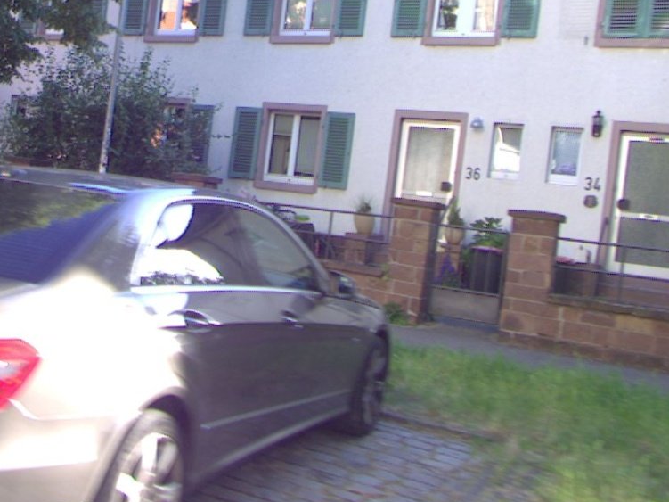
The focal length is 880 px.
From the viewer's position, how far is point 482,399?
6973 millimetres

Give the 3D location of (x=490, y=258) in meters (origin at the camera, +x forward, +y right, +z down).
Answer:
(13.86, 2.24, 0.08)

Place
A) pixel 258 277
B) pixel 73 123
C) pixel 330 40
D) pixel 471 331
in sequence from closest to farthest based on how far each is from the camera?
pixel 258 277 → pixel 471 331 → pixel 73 123 → pixel 330 40

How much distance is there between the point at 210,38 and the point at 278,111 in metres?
2.06

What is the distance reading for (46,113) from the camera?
1534cm

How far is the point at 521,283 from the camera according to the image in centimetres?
1136

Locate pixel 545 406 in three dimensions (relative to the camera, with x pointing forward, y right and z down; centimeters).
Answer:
(693, 149, 108)

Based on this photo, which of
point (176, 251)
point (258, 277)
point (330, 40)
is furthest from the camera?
point (330, 40)

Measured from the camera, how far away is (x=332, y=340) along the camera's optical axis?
4978 millimetres

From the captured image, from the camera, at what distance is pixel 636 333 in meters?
10.9

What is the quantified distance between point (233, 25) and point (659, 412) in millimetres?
12297

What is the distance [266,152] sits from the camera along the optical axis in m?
17.0

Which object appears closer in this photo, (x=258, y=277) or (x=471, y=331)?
(x=258, y=277)

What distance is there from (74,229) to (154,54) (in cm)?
1552

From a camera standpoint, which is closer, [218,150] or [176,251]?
[176,251]

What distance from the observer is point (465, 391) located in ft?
24.3

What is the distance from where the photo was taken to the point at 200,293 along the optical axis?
3.63 metres

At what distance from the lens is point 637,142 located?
588 inches

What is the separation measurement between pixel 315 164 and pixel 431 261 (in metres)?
5.35

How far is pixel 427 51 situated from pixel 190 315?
13.1m

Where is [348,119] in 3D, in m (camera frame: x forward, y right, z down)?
(16.32, 0.22, -2.32)

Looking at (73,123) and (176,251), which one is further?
(73,123)

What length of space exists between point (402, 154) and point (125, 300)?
1334 cm
